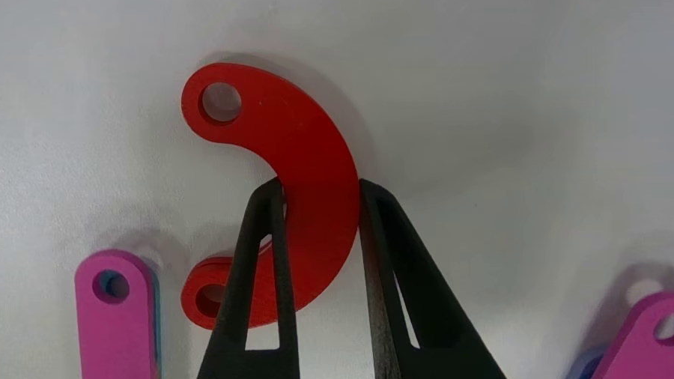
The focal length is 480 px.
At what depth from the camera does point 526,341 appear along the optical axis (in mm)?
141

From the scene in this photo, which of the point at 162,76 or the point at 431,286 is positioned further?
the point at 162,76

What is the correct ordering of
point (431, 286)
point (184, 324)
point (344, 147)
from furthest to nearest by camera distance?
point (184, 324)
point (344, 147)
point (431, 286)

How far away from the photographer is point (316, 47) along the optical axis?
0.117m

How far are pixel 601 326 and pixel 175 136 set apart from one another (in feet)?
0.418

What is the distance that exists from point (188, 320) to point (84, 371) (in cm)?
3.0

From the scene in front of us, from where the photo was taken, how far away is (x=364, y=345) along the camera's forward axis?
0.138m

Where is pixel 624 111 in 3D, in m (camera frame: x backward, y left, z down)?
(-0.126, -0.069, -0.019)

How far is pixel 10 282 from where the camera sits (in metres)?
0.127

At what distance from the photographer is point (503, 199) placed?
12.9cm

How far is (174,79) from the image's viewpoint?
0.382ft

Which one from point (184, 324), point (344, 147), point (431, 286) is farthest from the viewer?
point (184, 324)

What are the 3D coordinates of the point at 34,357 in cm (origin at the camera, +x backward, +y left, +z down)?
(-13.3, 9.1, 5.0)

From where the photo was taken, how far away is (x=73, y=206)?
0.122 meters

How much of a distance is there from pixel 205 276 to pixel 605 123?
10.6cm

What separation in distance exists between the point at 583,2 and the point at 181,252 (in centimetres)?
11.5

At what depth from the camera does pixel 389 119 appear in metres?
0.122

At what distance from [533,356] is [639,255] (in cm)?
3.9

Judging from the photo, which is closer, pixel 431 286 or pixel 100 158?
pixel 431 286

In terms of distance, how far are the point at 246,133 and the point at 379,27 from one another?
4.0 centimetres

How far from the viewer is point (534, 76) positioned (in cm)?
12.2

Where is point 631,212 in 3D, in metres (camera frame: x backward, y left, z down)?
(-0.132, -0.076, 0.006)

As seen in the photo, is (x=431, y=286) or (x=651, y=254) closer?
(x=431, y=286)
